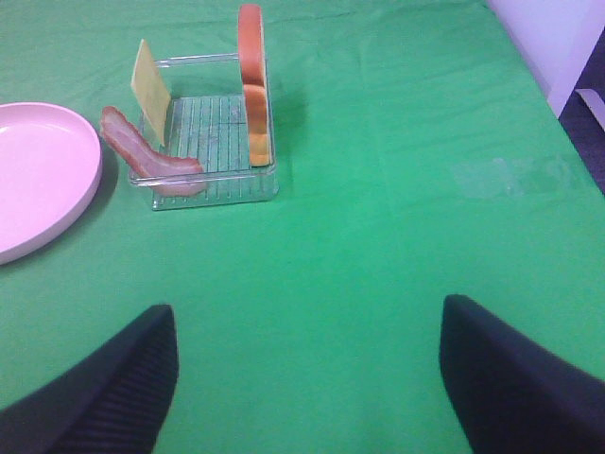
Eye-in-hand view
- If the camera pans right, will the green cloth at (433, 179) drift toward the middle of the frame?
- Yes.
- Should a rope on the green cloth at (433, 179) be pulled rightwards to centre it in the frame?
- No.
